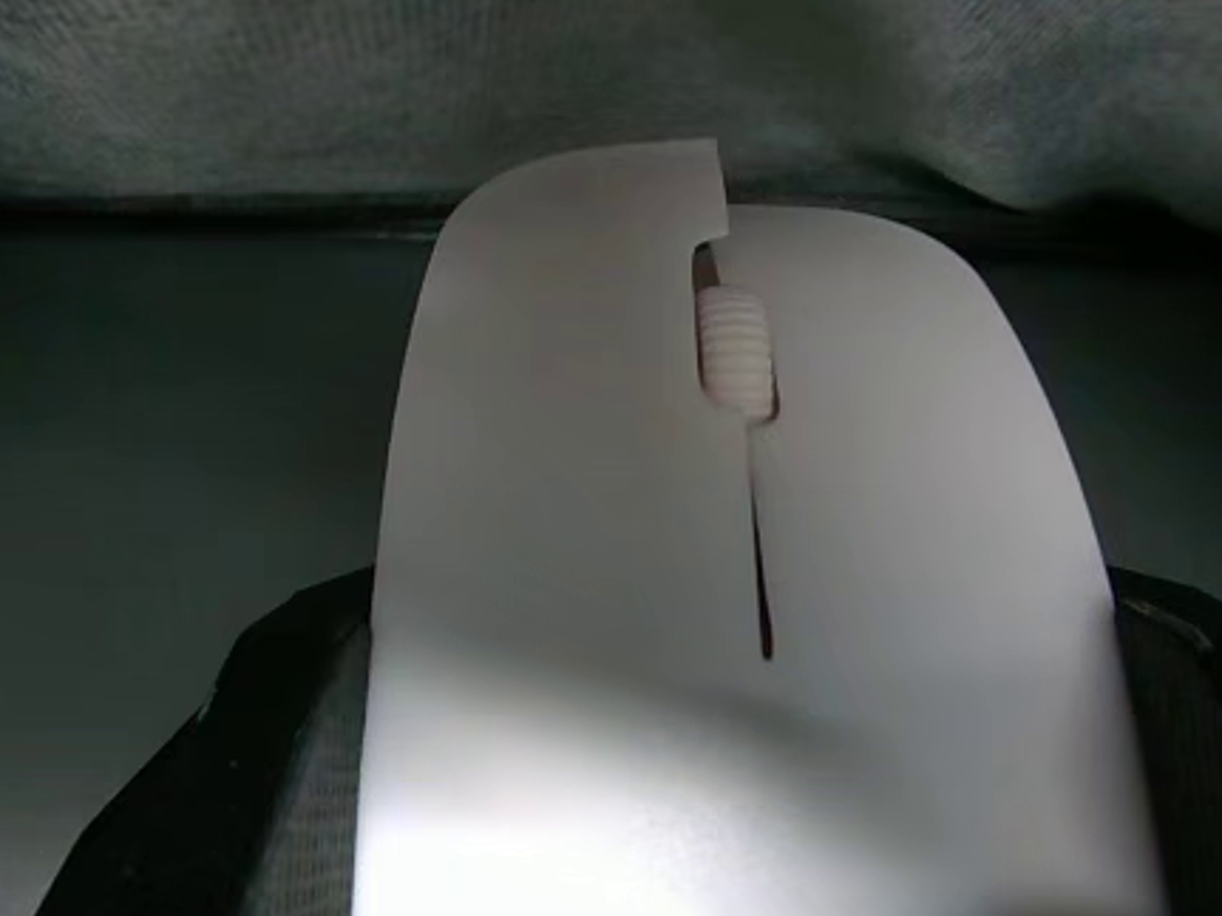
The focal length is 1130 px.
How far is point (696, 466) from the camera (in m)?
0.086
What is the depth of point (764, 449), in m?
0.088
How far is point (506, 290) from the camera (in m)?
0.095
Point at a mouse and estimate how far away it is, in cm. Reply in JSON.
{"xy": [755, 855], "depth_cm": 7.3}
